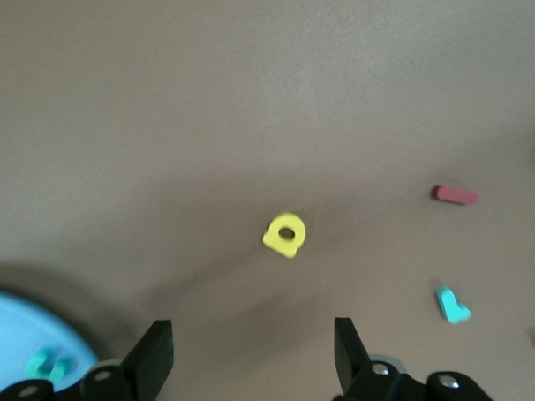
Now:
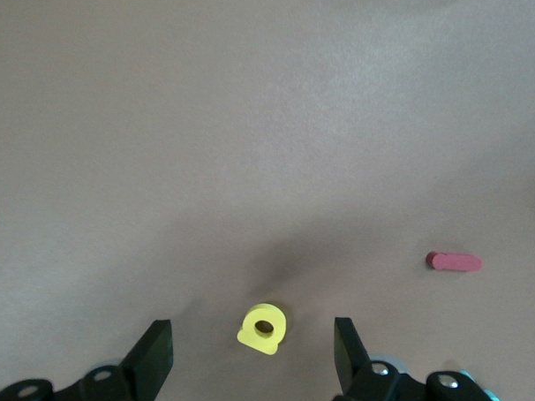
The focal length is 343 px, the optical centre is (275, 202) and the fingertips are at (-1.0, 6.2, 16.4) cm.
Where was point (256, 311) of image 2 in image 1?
[279, 218]
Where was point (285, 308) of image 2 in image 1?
[305, 219]
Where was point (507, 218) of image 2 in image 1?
[505, 163]
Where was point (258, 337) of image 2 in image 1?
[281, 241]
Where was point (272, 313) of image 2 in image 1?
[294, 220]
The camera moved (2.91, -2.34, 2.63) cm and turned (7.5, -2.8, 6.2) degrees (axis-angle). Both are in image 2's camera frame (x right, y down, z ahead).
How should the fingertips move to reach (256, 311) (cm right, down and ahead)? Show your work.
Match in image 1: (279, 218)
Lens distortion: small
Corrected for the turn = (279, 218) rotated by (-7.5, 2.8, -6.2) degrees = (300, 262)
Parallax in y = 262 - 311 = -49 px
Pixels from centre = 262 - 202 = 60 px
Depth = (focal length * move down - pixels from centre * move ahead) / parallax = (343 * (-2.34) - 60 * 2.63) / (-49) = (-802.62 - 157.8) / (-49) = -960.42 / (-49) = 19.6 cm
Right of the camera = (x - centre x) * depth / focal length = (256 - 275) * 19.6 / 343 = -1.1 cm
Down from the camera = (y - centre y) * depth / focal length = (311 - 202) * 19.6 / 343 = 6.2 cm
From the fingertips = (right, down, depth) - fingertips = (-1.1, 6.2, 19.6) - (-1.0, 6.2, 16.4) = (-0.1, 0.0, 3.2) cm
Would the fingertips close on that exact spot? no
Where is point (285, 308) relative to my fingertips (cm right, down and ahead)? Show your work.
Match in image 1: (305, 219)
Lens distortion: small
Corrected for the turn = (305, 219) rotated by (-7.5, 2.8, -6.2) degrees = (327, 260)
Parallax in y = 260 - 308 = -48 px
Pixels from centre = 260 - 202 = 58 px
Depth = (focal length * move down - pixels from centre * move ahead) / parallax = (343 * (-2.34) - 58 * 2.63) / (-48) = (-802.62 - 152.54) / (-48) = -955.16 / (-48) = 19.9 cm
Right of the camera = (x - centre x) * depth / focal length = (285 - 275) * 19.9 / 343 = 0.6 cm
Down from the camera = (y - centre y) * depth / focal length = (308 - 202) * 19.9 / 343 = 6.1 cm
From the fingertips = (right, down, depth) - fingertips = (0.6, 6.1, 19.9) - (-1.0, 6.2, 16.4) = (1.6, -0.1, 3.5) cm
Would the fingertips close on that exact spot? no
